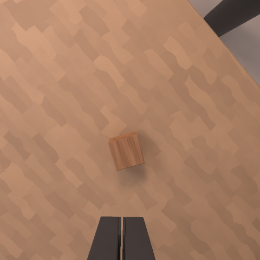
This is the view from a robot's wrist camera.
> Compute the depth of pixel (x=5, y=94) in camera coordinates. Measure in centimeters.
Approximately 43.7 cm.
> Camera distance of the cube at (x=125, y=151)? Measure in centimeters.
Approximately 41.2 cm.
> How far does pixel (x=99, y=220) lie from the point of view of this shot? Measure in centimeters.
Approximately 46.8 cm.
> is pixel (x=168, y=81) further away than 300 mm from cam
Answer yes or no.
Yes.
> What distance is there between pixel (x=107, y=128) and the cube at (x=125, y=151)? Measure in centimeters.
Approximately 5.8 cm.
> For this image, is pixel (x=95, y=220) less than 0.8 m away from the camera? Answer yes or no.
Yes.
